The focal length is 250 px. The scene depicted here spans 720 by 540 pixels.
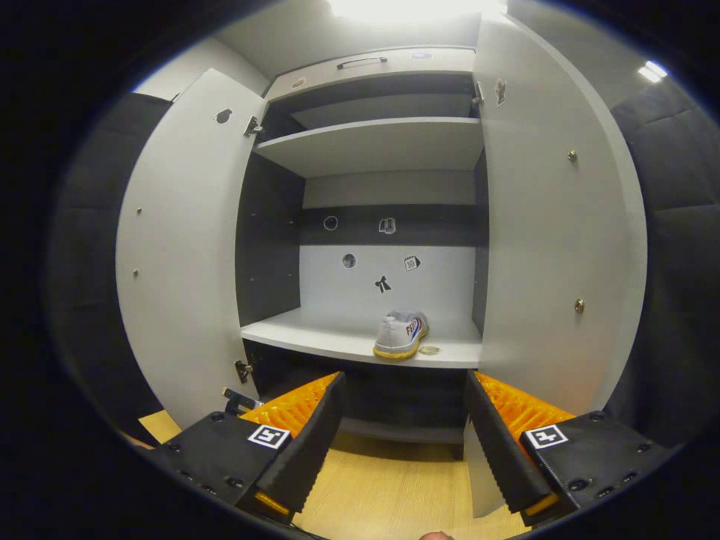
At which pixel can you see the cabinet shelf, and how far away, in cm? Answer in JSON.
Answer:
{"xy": [316, 334], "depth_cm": 46.0}

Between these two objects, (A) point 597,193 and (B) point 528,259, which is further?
(B) point 528,259

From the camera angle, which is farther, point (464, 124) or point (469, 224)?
point (469, 224)

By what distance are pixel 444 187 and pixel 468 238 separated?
17.0 centimetres

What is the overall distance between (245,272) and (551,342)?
52.1 cm

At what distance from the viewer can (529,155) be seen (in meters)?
0.142

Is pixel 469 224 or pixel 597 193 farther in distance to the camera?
pixel 469 224

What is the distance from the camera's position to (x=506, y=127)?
18.4 centimetres

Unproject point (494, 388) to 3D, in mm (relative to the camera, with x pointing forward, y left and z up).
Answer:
(103, -72, -77)

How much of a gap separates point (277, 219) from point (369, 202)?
0.818ft

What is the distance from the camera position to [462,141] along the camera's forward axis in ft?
1.265

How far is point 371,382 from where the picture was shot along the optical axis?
54.6 cm

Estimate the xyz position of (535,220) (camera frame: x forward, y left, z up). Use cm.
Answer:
(14.8, -13.5, 4.6)

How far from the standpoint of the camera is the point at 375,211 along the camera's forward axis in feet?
2.053

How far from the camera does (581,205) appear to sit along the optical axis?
83 millimetres

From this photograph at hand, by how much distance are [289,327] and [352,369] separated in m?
0.247

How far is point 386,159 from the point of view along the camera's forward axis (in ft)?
1.725

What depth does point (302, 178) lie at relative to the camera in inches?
26.17
